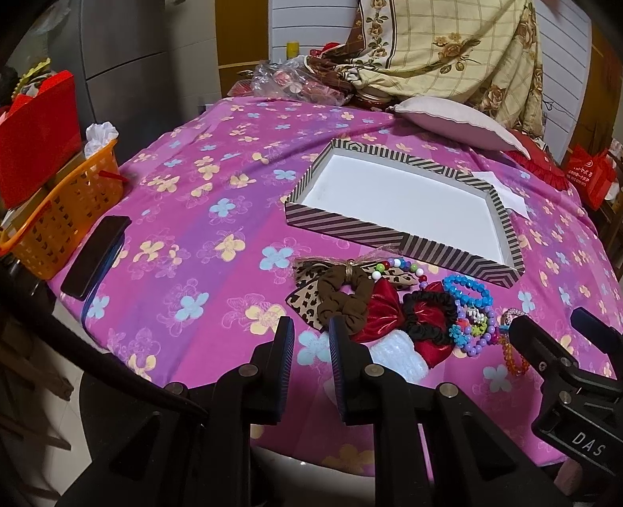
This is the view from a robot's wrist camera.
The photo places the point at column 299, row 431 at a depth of 6 inches.
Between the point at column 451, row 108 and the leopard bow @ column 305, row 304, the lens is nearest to the leopard bow @ column 305, row 304.
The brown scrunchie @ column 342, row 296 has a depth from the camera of 8 inches.
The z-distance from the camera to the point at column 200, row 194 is 14 inches.
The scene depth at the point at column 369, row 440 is 6 inches.
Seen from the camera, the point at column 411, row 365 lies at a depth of 7 inches.
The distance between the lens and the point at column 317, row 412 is 7 inches.
